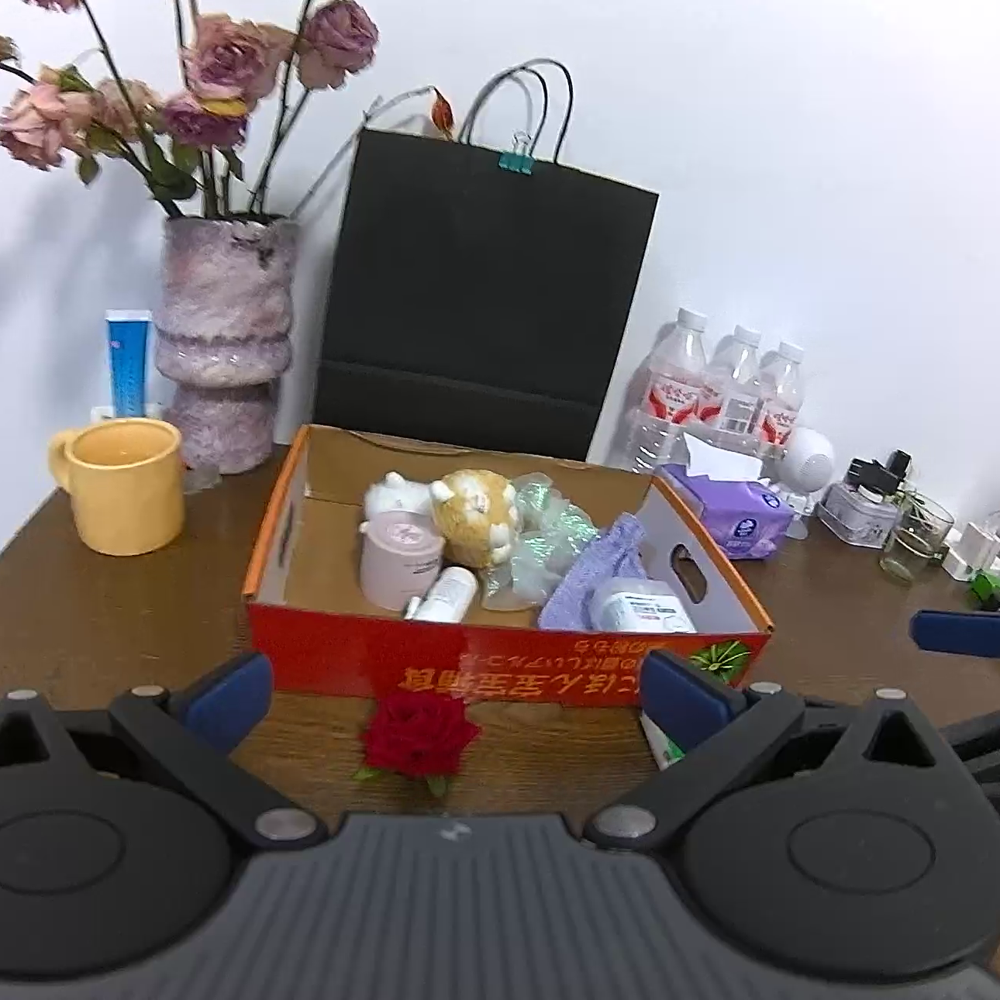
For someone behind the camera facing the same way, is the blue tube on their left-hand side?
yes
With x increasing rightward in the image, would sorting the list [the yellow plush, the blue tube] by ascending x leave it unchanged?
no
